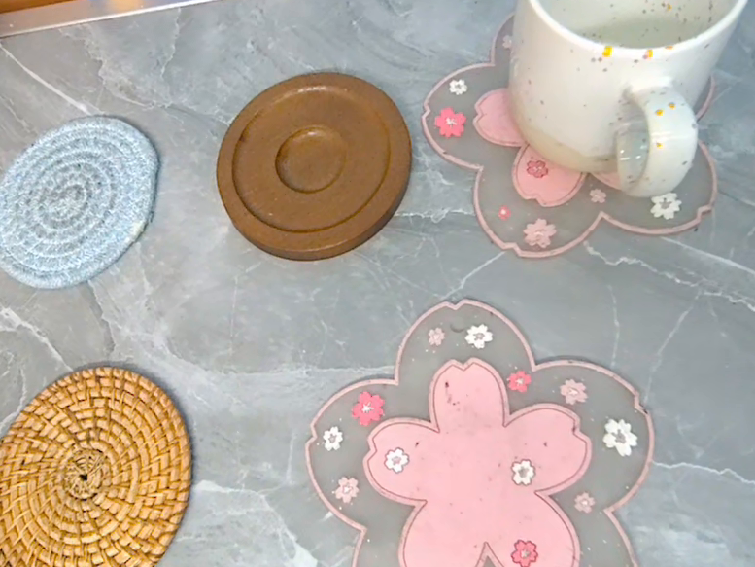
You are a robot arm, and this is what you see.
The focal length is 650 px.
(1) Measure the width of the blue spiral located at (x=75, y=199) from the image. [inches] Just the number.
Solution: 4.3
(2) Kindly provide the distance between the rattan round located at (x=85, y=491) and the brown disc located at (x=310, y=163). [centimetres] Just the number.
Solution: 19.7
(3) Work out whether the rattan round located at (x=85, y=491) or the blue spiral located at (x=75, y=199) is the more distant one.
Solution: blue spiral
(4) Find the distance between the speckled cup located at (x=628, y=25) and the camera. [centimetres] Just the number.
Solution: 34.3
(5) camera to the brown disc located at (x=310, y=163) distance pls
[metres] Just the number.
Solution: 0.368
